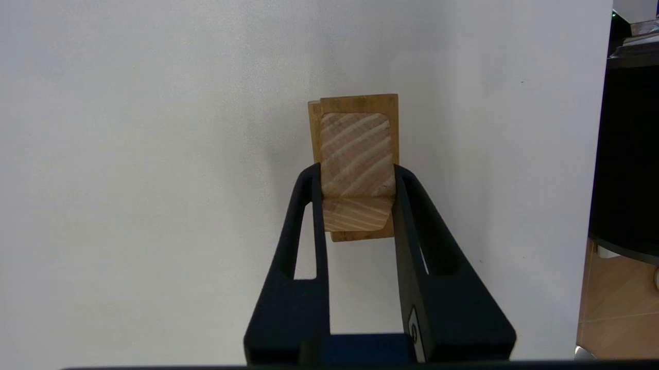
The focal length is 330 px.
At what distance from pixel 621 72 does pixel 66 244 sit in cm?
38.9

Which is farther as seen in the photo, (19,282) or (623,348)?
(623,348)

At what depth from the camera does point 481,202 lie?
18.5 cm

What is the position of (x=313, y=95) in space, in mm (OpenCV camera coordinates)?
(-10, -46, 162)

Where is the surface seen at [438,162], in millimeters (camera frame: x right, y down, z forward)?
(56, -14, 177)

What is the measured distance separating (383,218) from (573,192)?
0.14 metres

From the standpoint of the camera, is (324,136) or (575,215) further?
(575,215)

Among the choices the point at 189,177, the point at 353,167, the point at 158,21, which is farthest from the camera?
the point at 189,177

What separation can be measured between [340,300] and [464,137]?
11.6cm

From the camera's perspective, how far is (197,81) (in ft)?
0.51

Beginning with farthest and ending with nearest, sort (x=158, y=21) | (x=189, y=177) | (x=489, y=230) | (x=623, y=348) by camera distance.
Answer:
(x=623, y=348) → (x=489, y=230) → (x=189, y=177) → (x=158, y=21)

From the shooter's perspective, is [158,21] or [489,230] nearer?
[158,21]

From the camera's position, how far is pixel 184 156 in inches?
6.56

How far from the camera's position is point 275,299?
0.246ft

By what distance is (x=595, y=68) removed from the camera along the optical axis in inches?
6.61

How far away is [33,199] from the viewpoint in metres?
0.17

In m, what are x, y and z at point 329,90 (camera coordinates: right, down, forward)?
(-0.003, -0.049, 0.162)

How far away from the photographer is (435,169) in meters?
0.18

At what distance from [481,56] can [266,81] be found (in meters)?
0.11

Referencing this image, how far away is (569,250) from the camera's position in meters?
0.20

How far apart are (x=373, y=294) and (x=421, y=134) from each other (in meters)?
0.10

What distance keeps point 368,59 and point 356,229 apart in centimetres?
8.4

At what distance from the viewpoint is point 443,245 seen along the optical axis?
0.299 ft
